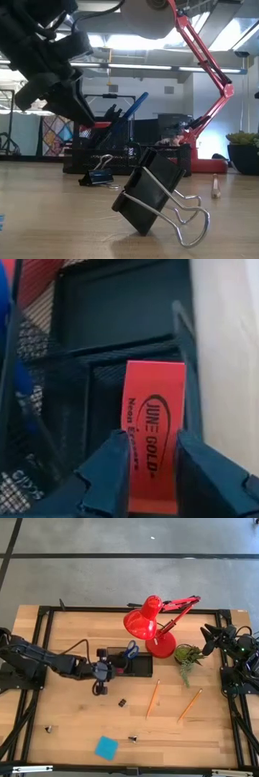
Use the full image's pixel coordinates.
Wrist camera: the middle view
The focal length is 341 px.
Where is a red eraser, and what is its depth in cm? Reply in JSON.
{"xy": [153, 433], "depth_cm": 10.6}
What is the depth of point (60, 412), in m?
0.159
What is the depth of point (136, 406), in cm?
10.8
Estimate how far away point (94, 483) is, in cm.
7.0
